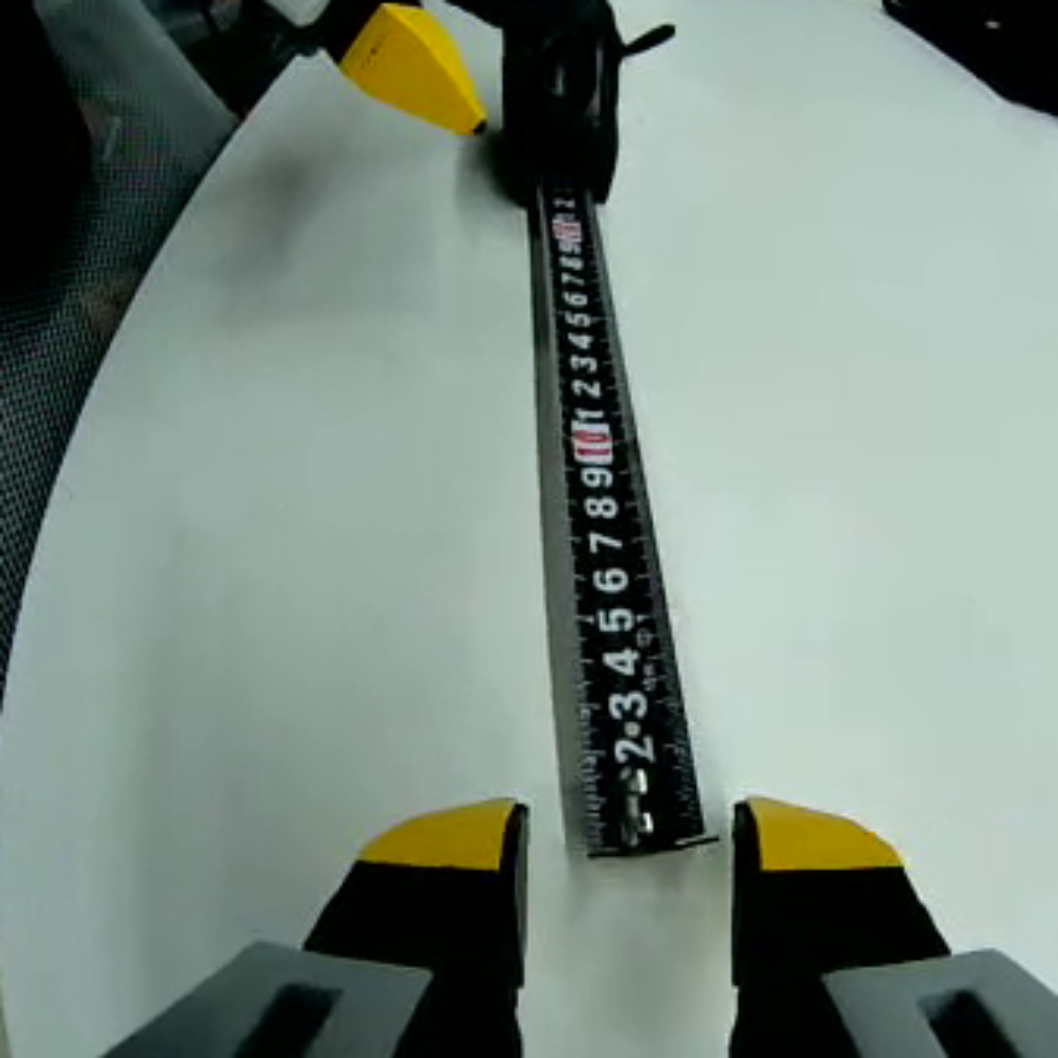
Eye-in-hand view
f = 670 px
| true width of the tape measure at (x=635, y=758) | 2.4 cm |
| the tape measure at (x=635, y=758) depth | 12.9 cm |
